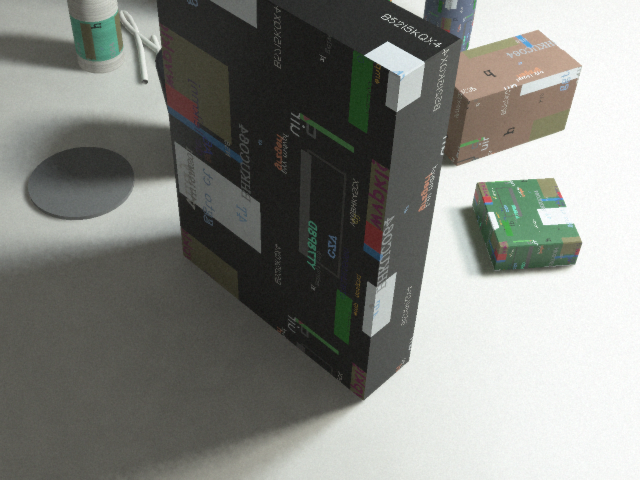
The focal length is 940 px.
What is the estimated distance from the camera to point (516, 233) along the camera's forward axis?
30.84 inches

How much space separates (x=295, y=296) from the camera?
2.258 feet

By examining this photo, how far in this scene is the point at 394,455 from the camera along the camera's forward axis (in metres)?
0.67

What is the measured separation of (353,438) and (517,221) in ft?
0.80

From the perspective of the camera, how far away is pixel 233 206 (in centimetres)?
68.6

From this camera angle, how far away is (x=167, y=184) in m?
0.85

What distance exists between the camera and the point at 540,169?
88.5 cm

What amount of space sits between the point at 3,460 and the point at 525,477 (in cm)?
36.4

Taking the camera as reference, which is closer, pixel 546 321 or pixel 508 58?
pixel 546 321

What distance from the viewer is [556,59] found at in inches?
34.47

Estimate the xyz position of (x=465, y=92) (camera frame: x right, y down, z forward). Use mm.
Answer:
(129, -131, 836)

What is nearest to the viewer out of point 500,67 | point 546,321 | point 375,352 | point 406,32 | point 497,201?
point 406,32

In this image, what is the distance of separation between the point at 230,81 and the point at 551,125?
0.42 meters

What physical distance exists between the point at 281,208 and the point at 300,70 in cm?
12.3

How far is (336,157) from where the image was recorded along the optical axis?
56.3 centimetres

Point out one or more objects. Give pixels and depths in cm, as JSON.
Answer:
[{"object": "box", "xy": [311, 165], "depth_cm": 58.6}]

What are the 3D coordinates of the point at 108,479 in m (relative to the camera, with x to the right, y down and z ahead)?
(-0.145, 0.164, 0.645)

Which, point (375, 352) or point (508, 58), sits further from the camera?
point (508, 58)
